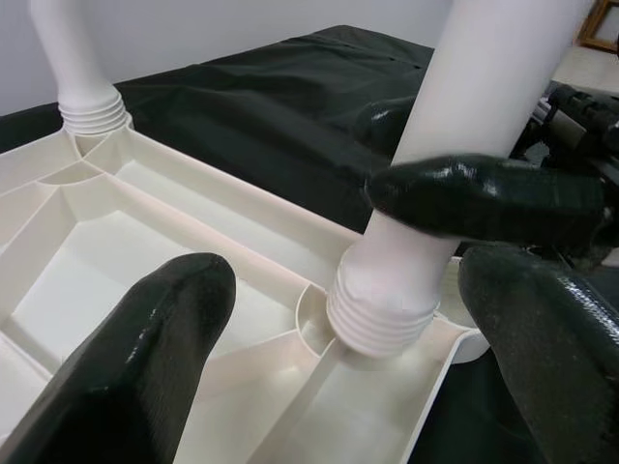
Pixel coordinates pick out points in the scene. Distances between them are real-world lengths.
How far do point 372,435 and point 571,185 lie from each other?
0.143 m

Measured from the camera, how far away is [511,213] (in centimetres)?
12.5

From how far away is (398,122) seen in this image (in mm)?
161

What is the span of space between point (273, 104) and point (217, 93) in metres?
0.071

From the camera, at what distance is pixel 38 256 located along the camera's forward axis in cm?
25.6

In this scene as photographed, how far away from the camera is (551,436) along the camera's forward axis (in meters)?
0.068

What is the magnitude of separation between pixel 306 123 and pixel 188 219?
230 mm

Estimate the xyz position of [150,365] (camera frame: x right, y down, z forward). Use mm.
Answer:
(-25, 21, 61)

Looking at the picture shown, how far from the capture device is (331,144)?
41.7 centimetres

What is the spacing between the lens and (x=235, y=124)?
0.451 metres

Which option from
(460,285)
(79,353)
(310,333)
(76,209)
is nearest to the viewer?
(79,353)

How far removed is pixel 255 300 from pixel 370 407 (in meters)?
0.090

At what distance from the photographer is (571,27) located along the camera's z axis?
0.375 ft

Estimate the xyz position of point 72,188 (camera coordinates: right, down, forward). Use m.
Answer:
(-0.170, -0.032, 0.283)

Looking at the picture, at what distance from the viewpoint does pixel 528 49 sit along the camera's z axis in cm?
11.6

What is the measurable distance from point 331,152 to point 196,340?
343 mm

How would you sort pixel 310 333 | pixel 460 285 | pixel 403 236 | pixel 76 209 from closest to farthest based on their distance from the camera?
pixel 460 285 < pixel 403 236 < pixel 310 333 < pixel 76 209

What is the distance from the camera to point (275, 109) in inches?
18.50

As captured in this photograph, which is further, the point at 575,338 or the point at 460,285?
the point at 460,285

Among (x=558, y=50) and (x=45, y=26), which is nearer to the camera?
(x=558, y=50)

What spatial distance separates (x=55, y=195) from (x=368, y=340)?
0.236 meters

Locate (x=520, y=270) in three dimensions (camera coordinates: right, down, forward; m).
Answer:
(0.042, 0.007, 0.078)
